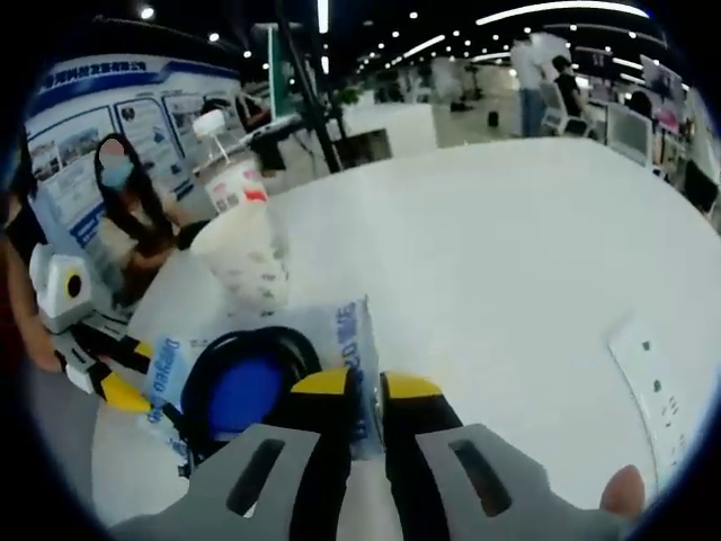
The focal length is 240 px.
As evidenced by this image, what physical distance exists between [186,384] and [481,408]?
191 millimetres

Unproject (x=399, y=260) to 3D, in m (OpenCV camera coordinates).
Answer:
(0.029, -0.004, 0.206)

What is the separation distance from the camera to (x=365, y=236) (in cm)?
24.9

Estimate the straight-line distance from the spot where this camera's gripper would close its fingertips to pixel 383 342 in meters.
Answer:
0.022

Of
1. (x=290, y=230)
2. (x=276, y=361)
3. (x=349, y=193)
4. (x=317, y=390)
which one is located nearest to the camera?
(x=317, y=390)

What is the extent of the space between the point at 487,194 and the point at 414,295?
0.594ft

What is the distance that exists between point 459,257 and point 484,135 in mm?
3901

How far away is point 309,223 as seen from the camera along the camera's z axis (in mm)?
306

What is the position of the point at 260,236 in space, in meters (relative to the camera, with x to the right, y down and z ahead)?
(-0.077, -0.021, 0.162)

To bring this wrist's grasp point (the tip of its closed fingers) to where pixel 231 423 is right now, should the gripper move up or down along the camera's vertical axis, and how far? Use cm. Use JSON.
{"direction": "down", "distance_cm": 4.2}

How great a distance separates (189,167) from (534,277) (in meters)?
2.873

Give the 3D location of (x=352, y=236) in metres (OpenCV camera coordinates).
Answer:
(-0.015, -0.032, 0.256)

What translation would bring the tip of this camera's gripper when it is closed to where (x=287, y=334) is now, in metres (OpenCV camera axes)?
(-0.061, -0.011, 0.016)

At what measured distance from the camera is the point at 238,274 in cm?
16.0

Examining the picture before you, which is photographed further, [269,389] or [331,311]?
[331,311]

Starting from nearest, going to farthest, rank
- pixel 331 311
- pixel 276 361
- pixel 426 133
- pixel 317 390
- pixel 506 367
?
1. pixel 317 390
2. pixel 506 367
3. pixel 276 361
4. pixel 331 311
5. pixel 426 133

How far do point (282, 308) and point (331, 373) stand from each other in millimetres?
107

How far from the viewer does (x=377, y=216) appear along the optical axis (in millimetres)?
274

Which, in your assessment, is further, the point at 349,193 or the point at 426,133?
the point at 426,133

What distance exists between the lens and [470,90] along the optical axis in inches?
135.14

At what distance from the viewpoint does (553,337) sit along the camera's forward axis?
113 millimetres

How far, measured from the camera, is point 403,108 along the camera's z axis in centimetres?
152.3

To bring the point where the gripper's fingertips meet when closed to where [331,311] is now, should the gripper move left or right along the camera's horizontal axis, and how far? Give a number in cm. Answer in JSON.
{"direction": "left", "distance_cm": 3.6}

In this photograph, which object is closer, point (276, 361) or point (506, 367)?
point (506, 367)

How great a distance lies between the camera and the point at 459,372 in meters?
0.120

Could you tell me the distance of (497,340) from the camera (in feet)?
0.415

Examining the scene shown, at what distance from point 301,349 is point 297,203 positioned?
11.77 inches
